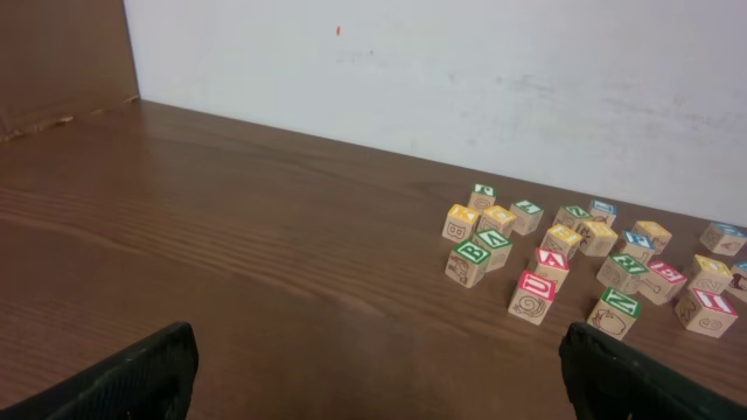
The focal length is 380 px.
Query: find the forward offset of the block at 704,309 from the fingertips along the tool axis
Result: About 20.1 centimeters, forward only.
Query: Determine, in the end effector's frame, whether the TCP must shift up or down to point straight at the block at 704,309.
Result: It's down in the gripper's frame.
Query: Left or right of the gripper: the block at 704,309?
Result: I'm going with right.
